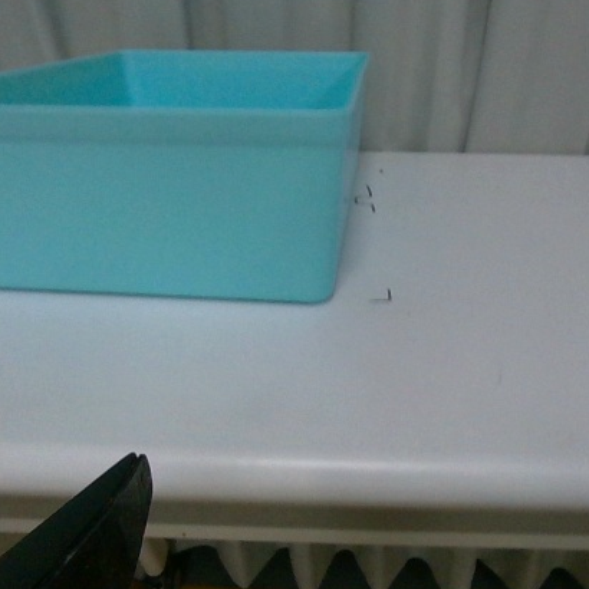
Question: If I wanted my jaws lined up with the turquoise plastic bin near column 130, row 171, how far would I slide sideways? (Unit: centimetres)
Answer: For the turquoise plastic bin: 11.4 centimetres left.

